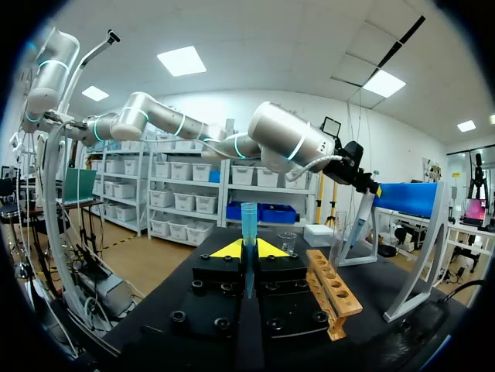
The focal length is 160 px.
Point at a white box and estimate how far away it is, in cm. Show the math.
Position in the image: (241, 173)
Edge pixels: (232, 175), (252, 175)
Span in the image = 252 − 232 = 20 px
Actual span ≈ 25.1 cm
Distance from the camera = focal length × actual span ÷ span in the image = 160 × 25.1 ÷ 20 = 200.8 cm
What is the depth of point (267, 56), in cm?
170.2
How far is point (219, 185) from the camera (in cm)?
201.7
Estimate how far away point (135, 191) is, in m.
2.51
